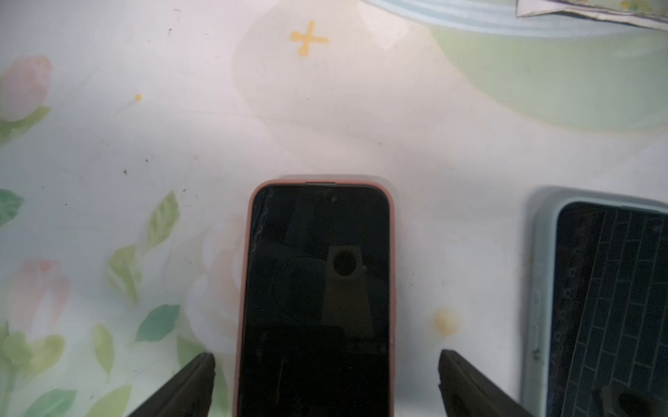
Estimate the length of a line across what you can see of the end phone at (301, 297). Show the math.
Physical size ≈ 7.6 cm
Edges: (242, 296), (395, 299)
Size in the image = √((395 − 242)² + (299 − 296)²) = 153 px
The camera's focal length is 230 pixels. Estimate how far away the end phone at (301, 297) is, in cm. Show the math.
Depth = focal length × physical size / size in the image = 230 × 7.6 / 153 = 11.4 cm
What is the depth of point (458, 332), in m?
0.113
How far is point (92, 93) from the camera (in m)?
0.148
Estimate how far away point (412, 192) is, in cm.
12.5
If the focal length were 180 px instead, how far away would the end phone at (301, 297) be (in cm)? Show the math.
Depth = focal length × physical size / size in the image = 180 × 7.6 / 153 = 8.9 cm
